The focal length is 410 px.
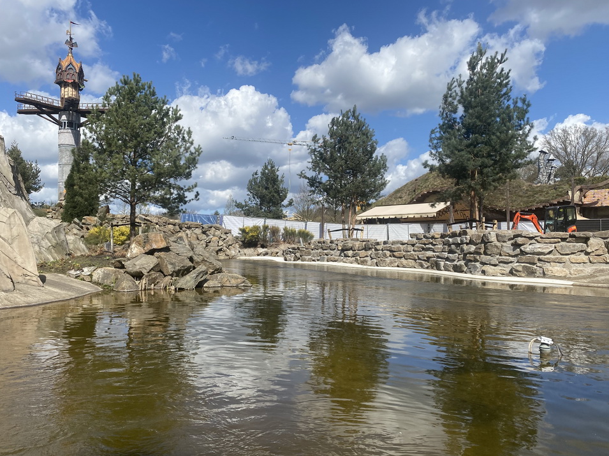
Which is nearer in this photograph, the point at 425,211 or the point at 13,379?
the point at 13,379

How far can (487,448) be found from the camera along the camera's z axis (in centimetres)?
335

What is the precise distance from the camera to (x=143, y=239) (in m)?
14.9

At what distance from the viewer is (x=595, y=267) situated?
19928 millimetres

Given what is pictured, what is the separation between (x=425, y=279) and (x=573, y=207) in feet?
37.2

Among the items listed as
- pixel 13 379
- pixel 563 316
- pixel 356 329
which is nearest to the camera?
pixel 13 379

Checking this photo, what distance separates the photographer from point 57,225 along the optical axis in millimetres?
17360

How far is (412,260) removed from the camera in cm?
2818

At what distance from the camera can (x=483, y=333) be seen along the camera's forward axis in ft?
25.5

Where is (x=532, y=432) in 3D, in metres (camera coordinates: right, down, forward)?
(2.04, 1.83, 3.64)

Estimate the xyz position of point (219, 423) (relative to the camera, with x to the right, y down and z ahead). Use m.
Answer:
(-0.78, 1.79, 3.79)

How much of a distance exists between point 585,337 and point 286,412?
6.29 m

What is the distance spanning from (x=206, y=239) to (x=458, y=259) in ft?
75.5

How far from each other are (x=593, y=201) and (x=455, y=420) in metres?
40.9

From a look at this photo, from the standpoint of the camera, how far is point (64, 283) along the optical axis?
40.1 feet

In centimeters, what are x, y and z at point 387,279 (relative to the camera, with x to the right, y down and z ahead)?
(404, 250, 2005)

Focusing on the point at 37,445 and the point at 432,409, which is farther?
the point at 432,409

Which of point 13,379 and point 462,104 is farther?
point 462,104

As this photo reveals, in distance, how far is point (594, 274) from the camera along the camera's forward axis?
19.4 m

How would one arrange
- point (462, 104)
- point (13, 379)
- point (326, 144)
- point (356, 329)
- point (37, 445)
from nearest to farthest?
point (37, 445) → point (13, 379) → point (356, 329) → point (462, 104) → point (326, 144)

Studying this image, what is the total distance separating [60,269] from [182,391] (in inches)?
488

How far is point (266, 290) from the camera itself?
14.6 m

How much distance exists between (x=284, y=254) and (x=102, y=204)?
15873 millimetres
